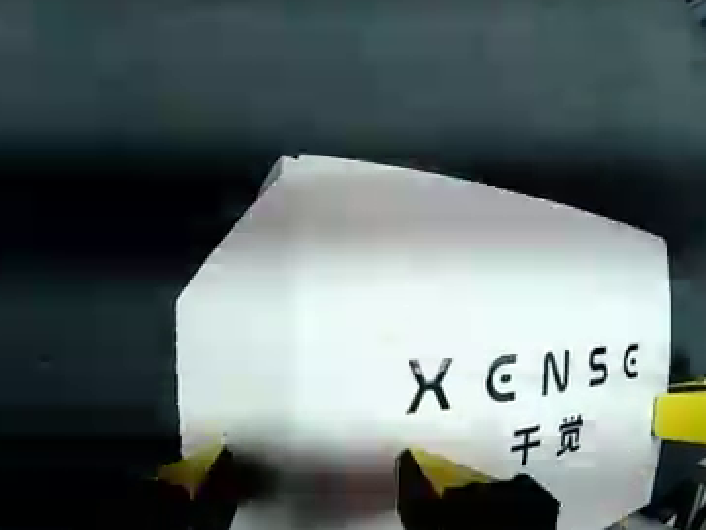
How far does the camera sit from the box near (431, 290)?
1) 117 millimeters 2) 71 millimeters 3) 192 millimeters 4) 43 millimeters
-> 1
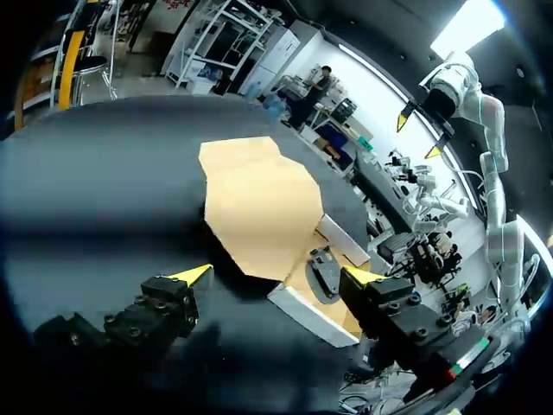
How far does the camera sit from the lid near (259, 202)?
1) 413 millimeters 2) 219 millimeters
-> 2
